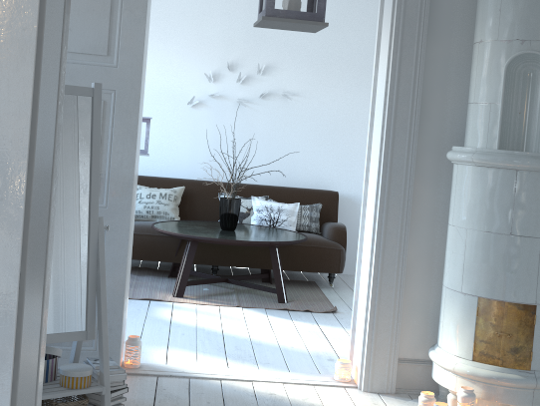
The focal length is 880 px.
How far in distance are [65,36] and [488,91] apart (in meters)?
2.91

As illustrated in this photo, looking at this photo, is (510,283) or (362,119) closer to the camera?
(510,283)

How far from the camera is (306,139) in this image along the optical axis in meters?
8.68

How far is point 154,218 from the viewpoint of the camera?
812cm

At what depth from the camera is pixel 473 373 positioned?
4.28 meters

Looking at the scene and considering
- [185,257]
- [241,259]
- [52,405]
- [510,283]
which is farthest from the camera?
[241,259]

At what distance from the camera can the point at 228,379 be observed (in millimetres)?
4762

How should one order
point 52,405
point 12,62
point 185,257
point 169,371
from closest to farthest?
point 12,62 < point 52,405 < point 169,371 < point 185,257

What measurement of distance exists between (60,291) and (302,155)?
200 inches

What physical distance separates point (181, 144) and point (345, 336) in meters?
3.22

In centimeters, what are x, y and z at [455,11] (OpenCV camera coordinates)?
(99, -102, 470)

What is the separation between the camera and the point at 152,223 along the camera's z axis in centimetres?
737

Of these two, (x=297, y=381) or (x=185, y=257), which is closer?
(x=297, y=381)

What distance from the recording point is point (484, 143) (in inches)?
171

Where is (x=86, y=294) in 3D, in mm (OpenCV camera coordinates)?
(-813, 404, 3912)

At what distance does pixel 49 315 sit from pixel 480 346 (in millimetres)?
2036

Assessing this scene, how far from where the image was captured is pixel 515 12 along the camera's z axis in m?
4.22

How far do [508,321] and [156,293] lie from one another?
3.39m

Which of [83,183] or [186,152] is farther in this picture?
[186,152]

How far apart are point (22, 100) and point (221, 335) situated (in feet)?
14.4

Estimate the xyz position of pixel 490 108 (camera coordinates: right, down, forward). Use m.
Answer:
(1.08, -0.46, 4.32)

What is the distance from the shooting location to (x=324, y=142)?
8705mm

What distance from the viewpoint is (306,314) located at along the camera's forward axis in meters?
6.69
